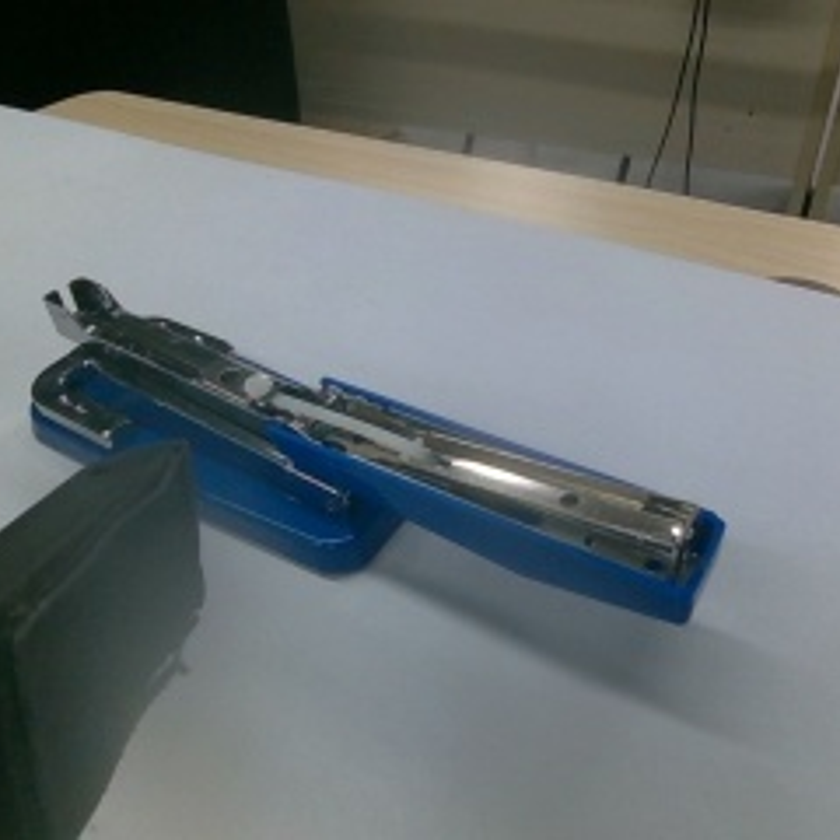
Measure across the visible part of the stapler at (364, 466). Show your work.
True size ≈ 4.8 cm
Endpoints: (325, 573), (390, 399)
Size in pixels = √((390 - 325)² + (573 - 399)²) = 186 px
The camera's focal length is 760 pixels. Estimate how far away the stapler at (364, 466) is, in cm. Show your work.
Distance from the camera = focal length · true size / size in pixels = 760 · 4.8 / 186 = 19.6 cm
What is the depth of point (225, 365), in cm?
21.7
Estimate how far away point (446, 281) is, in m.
0.307
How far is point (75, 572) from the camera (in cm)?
6.6
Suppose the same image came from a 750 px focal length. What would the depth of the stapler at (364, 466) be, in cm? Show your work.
Distance from the camera = focal length · true size / size in pixels = 750 · 4.8 / 186 = 19.4 cm
